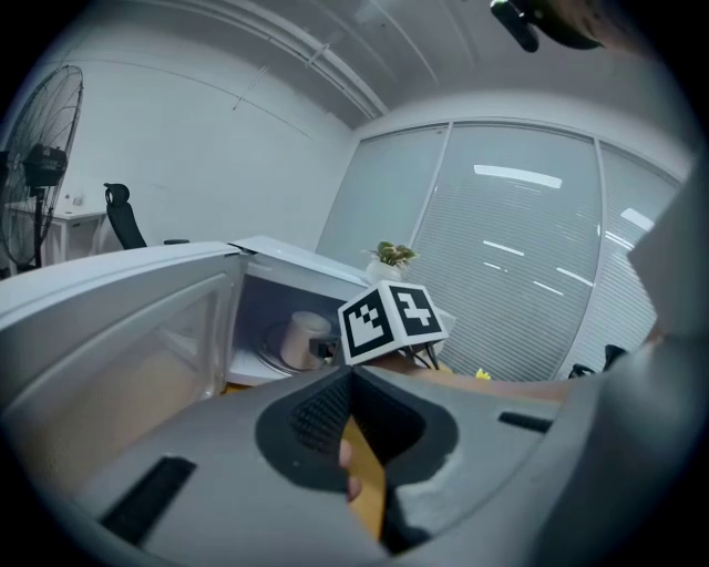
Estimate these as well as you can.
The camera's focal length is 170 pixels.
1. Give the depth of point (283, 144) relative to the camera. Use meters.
Approx. 1.36 m
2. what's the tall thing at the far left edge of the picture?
a black standing fan
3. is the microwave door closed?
no, it's open
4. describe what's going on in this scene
a gripper is in front of an open white microwave with a pale mug inside, and a cube with black and white markers sits close by. behind it there's a potted plant and big glass panels with blinds. a fan and an office chair are off to the left by a plain white wall.
